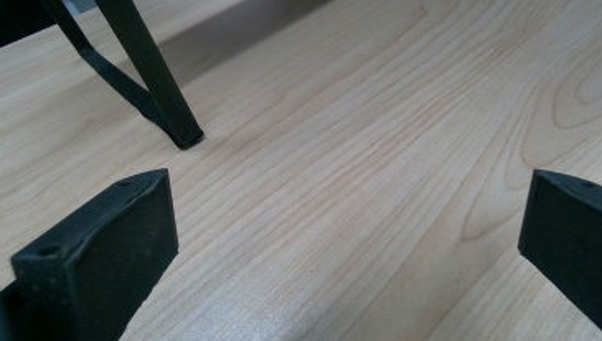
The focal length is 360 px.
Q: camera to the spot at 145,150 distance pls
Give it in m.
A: About 0.163 meters
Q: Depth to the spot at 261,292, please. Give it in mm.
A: About 110 millimeters
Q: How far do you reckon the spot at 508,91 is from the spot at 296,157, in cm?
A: About 9.6 centimeters
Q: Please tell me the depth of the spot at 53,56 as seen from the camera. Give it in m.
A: About 0.249 meters
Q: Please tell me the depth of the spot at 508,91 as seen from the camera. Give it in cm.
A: About 15.1 centimeters
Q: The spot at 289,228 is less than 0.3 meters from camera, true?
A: Yes
